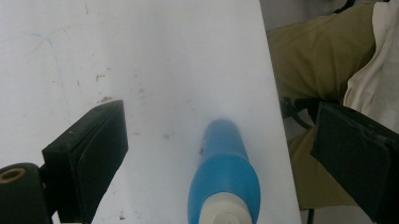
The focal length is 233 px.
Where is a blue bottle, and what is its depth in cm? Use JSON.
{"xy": [225, 176], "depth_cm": 16.2}
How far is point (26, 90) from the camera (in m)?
0.347
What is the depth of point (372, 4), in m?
0.407
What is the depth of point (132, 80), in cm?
33.2
